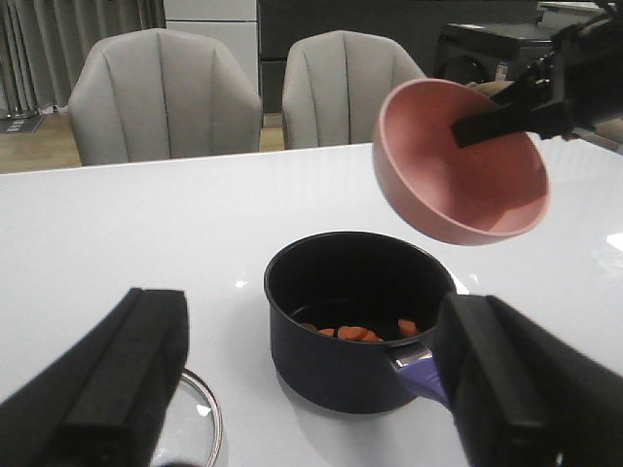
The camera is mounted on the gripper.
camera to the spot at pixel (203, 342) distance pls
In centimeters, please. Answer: Around 47.2 centimeters.
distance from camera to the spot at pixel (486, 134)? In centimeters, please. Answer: I'd say 36.1 centimeters.
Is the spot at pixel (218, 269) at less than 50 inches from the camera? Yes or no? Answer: yes
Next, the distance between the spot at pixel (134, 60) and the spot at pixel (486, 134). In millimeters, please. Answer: I get 1137 millimeters.
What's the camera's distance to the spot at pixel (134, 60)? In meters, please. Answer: Depth: 1.266 meters.
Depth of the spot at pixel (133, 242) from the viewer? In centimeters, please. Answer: Somewhere near 63.9 centimeters.
